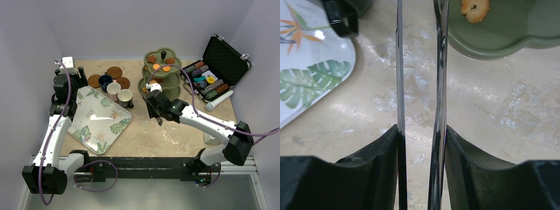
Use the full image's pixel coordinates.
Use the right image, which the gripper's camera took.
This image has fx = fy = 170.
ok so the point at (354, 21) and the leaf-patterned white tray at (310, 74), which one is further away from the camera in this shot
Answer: The leaf-patterned white tray at (310, 74) is deeper.
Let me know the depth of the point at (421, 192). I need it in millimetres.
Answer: That's 309 mm.
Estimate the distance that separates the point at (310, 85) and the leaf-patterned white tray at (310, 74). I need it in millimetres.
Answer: Around 18 mm, point to point.
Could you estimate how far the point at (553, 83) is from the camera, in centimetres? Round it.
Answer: I'd say 28 cm.
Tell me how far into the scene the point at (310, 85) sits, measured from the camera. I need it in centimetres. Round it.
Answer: Somewhere near 28 cm.
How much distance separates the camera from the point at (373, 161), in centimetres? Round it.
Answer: It's roughly 7 cm from the lens.
